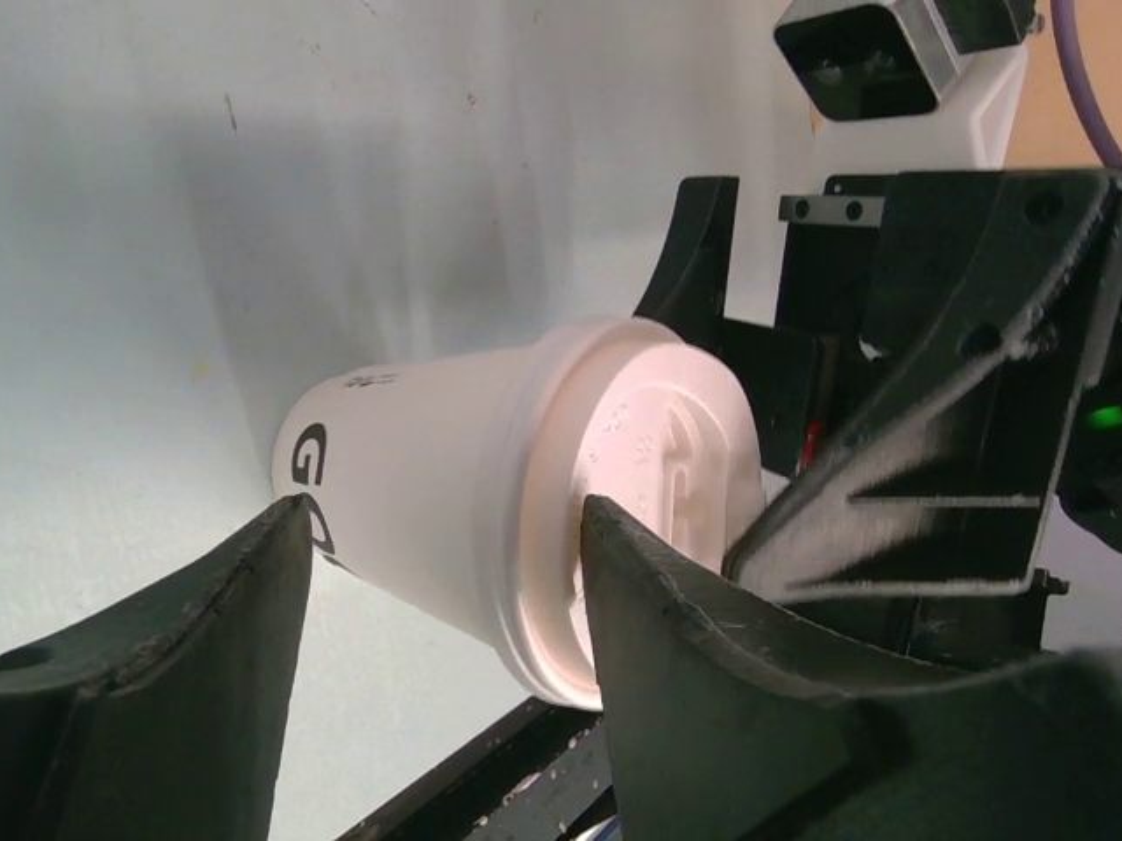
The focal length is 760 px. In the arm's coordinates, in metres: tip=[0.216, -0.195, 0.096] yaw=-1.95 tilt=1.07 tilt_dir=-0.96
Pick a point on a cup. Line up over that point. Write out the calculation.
Cup: at (458, 508)
Where the gripper would land: (443, 512)
Error right in the picture ≈ 0.005 m
Error up in the picture ≈ 0.000 m
Picture right, in the arm's axes = (cos(yaw), sin(yaw)) = (cos(-1.95), sin(-1.95)) = (-0.370, -0.929)
Picture up, in the arm's axes = (-sin(yaw), cos(yaw)) = (0.929, -0.370)
Move = error right * picture right + error up * picture up = 0.005 * (-0.370, -0.929) + 0.000 * (0.929, -0.370) = (-0.002, -0.005) m
Target = tip + move = (0.216, -0.195) + (-0.002, -0.005) = (0.214, -0.200) m
Distance to move = sqrt((-0.002)^2 + (-0.005)^2) = 0.005 m
Lined up before the move (within 0.02 m)? 0.005 < 0.02, so yes
